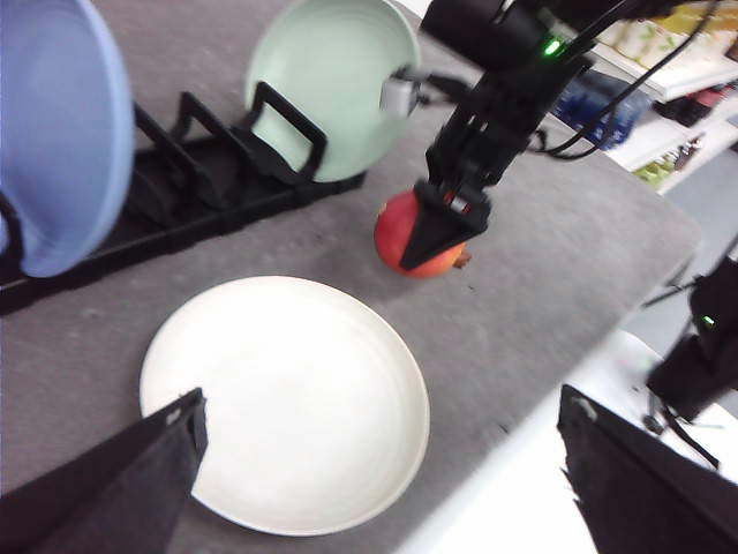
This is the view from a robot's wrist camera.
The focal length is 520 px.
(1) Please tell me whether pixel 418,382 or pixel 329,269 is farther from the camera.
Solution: pixel 329,269
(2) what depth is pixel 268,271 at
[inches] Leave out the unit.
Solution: 18.9
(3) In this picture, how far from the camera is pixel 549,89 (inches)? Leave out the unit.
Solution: 14.9
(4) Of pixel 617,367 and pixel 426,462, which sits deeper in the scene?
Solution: pixel 617,367
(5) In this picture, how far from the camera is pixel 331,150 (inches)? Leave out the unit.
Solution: 21.8
